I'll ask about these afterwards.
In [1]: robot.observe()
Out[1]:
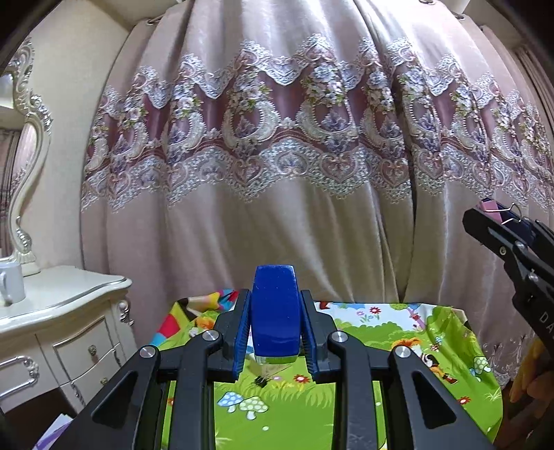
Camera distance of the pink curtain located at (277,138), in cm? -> About 64.7 cm.
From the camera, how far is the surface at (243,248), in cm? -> It's about 75.6 cm away.
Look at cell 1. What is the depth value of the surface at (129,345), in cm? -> 50.7 cm.
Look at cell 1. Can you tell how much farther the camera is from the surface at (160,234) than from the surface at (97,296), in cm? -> Just about 32.6 cm.
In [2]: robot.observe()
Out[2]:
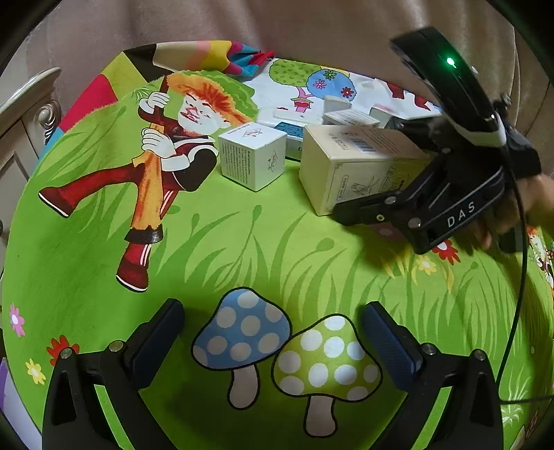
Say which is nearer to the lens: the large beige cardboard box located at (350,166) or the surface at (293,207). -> The large beige cardboard box located at (350,166) is closer to the camera.
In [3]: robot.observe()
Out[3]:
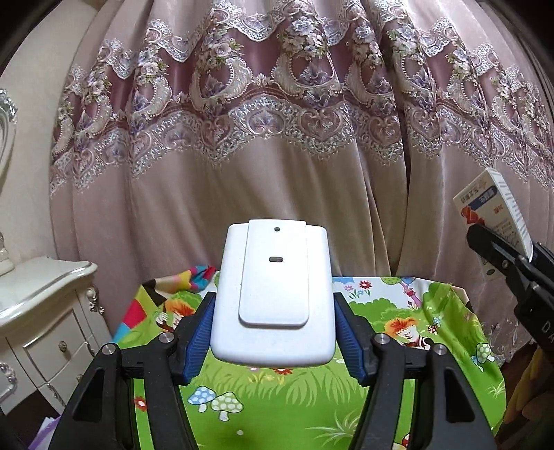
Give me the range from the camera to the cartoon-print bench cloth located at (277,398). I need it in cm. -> Looks like 30.2 cm.
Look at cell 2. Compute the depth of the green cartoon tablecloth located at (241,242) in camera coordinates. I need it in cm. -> Roughly 14.0 cm from the viewpoint.
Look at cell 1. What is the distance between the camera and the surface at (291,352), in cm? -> Somewhere near 8.9 cm.
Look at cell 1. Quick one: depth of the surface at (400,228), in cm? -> About 63.5 cm.
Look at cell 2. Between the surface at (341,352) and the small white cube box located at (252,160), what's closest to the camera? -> That's the surface at (341,352).
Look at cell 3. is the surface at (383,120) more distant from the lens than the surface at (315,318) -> Yes
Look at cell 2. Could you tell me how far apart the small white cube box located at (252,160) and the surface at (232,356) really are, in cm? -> It comes to 12.8 cm.
